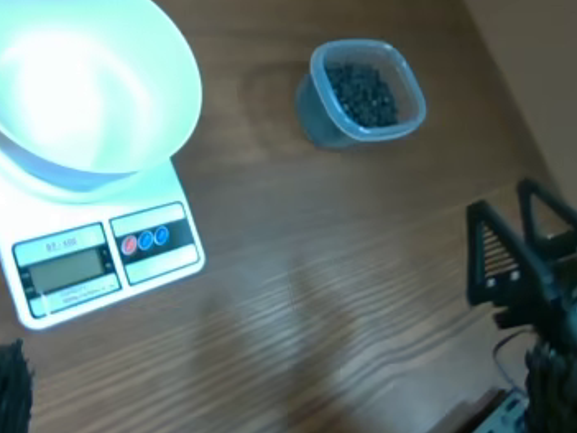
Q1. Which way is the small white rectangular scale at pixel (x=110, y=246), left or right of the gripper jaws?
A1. Left

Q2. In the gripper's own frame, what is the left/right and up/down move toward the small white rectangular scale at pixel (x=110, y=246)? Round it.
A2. Left: 5 inches, down: 6 inches

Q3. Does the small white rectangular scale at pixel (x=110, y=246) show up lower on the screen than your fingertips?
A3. No

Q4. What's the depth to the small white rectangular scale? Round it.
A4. 16 inches

